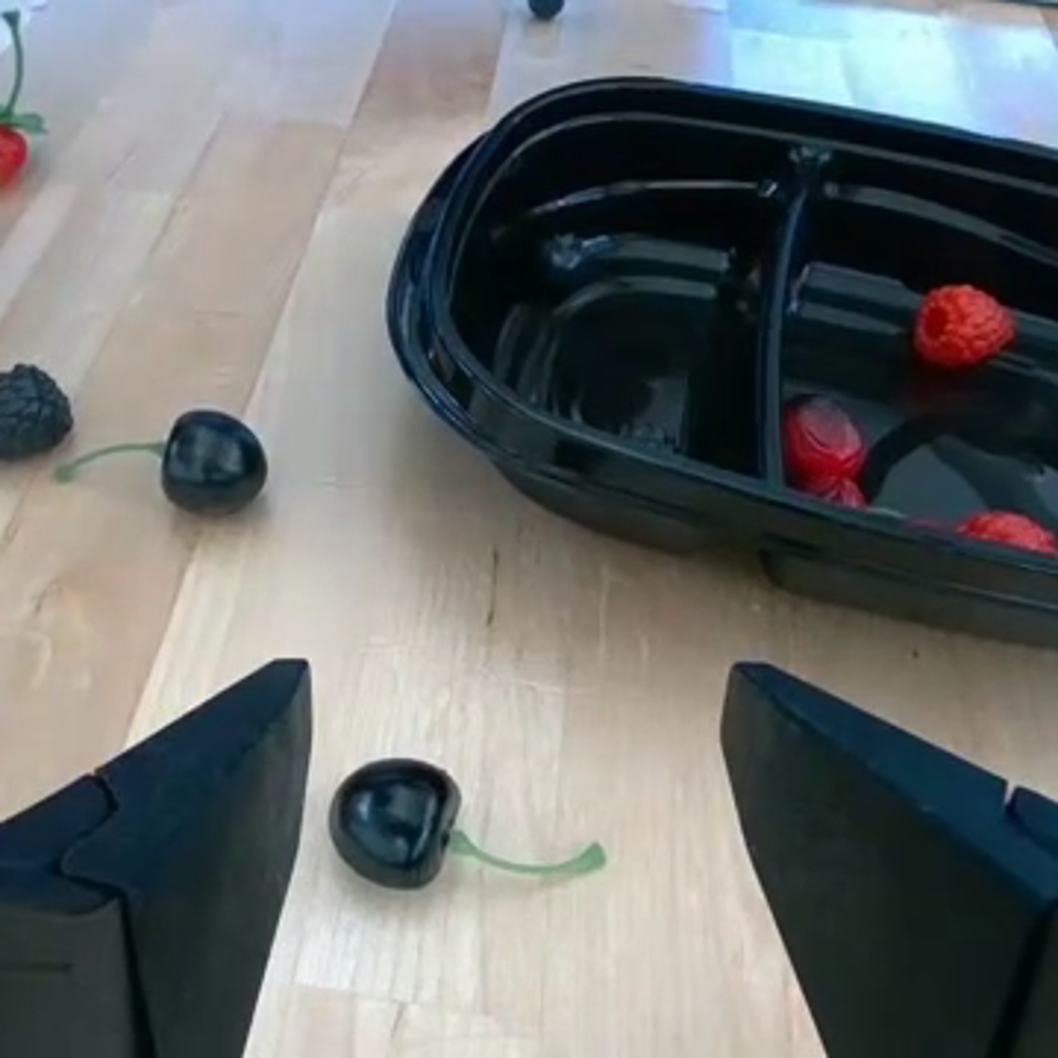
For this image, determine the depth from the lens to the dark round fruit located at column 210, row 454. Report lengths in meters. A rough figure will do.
around 0.23 m
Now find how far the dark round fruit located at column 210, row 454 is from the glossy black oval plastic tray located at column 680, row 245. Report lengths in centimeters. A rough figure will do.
around 16 cm
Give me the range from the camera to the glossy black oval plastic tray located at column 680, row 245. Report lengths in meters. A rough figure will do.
around 0.30 m
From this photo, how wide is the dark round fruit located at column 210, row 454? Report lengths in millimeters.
around 24 mm
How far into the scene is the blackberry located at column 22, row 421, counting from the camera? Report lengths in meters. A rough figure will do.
around 0.24 m
